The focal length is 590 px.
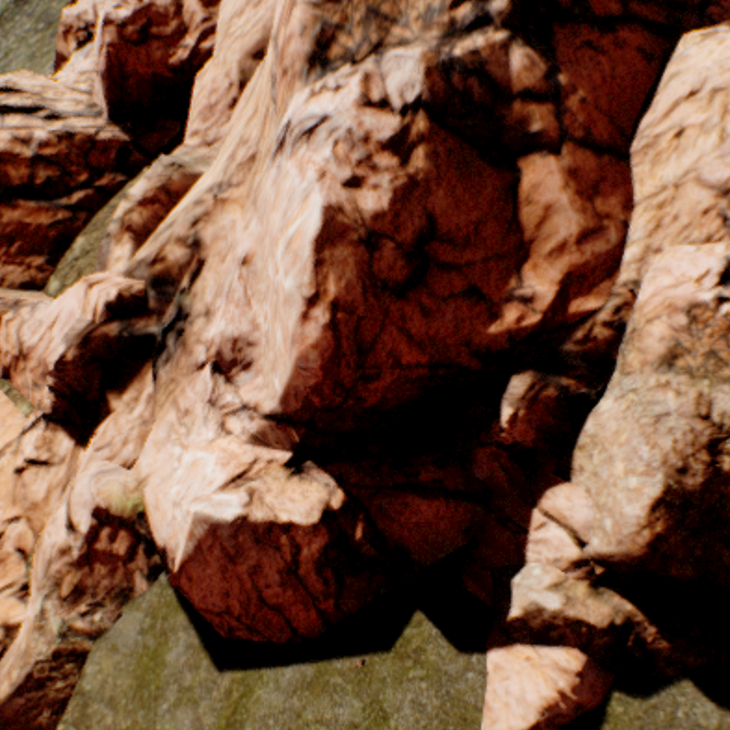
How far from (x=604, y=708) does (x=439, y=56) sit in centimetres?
1155

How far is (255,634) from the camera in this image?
12.4 meters

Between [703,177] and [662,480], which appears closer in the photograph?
[662,480]

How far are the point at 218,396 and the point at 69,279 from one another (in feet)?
53.0

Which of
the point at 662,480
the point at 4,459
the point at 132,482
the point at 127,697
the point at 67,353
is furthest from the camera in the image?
the point at 4,459

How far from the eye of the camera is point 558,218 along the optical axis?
11242 millimetres

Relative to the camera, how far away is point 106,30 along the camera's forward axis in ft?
93.1

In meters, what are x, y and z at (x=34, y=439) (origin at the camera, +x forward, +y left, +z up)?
(20.01, 11.67, -2.67)

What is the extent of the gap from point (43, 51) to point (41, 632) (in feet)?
168

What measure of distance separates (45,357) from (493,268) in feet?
56.6

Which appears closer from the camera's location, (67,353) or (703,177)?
(703,177)

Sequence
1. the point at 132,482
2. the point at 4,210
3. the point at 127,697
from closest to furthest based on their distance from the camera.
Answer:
the point at 127,697 < the point at 132,482 < the point at 4,210

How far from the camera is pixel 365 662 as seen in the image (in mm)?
11057

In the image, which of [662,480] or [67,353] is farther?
[67,353]

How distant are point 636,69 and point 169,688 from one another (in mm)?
16315

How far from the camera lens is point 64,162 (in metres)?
28.6

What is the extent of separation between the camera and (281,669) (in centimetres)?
1181

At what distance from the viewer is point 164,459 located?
15.4 m

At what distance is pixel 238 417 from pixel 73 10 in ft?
128

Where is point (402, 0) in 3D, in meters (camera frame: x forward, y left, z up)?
(12.85, -0.69, 7.28)

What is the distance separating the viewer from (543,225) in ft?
37.2

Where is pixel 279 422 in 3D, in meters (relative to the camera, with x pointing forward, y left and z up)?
(12.93, 1.91, -1.32)

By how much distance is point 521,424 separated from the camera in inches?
422
